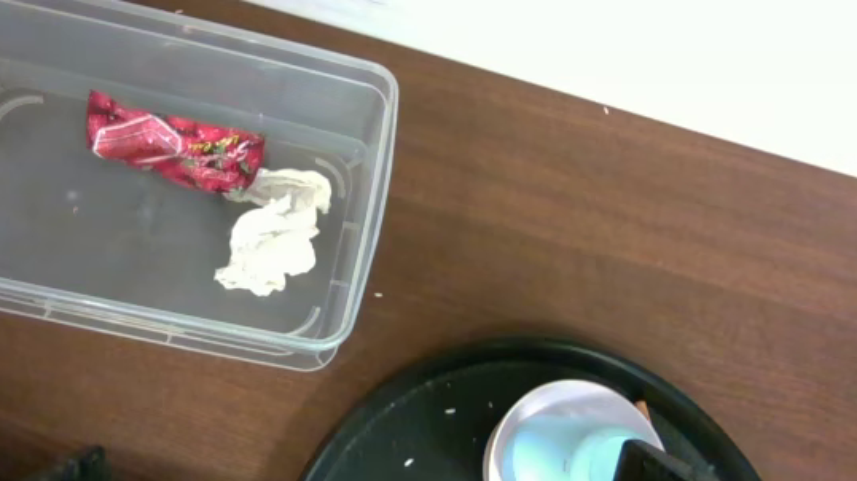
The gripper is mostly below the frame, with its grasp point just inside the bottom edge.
The white tissue at (276,228) — left of the gripper or not?
Yes

From the tips of the fingers, how far forward along the approach axis is the white tissue at (276,228)? Roughly is fine.
11 inches

Tell me the sideways offset of the red wrapper relative to the end effector. Roughly is fine.
Left 5 inches

